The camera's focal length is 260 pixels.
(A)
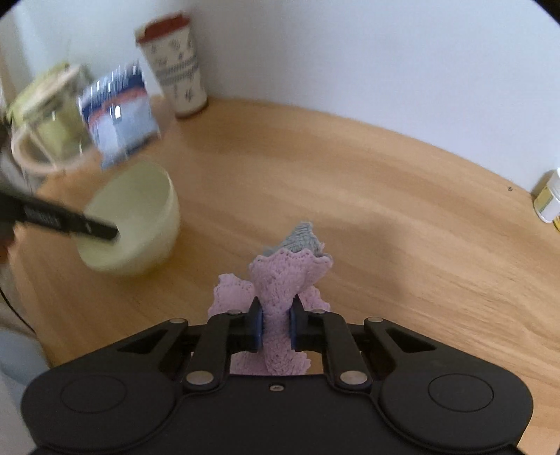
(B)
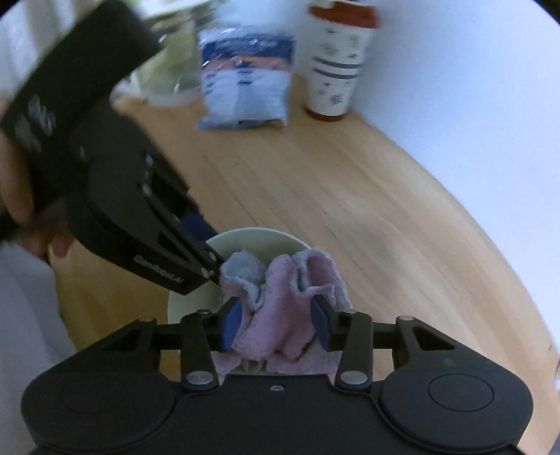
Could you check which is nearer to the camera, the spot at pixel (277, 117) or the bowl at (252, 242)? the bowl at (252, 242)
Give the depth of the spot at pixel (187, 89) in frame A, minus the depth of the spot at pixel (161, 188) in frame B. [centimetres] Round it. 19 cm
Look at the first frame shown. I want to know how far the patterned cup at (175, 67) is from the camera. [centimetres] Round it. approximately 32 cm
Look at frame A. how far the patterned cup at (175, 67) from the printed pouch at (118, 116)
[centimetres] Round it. approximately 13 cm
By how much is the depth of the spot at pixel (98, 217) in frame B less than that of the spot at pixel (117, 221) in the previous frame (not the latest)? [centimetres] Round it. 19 cm
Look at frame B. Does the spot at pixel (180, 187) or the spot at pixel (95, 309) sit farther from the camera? the spot at pixel (95, 309)
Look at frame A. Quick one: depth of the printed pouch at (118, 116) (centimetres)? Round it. approximately 36 cm
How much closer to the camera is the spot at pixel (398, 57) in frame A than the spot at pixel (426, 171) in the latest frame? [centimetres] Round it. 11 cm
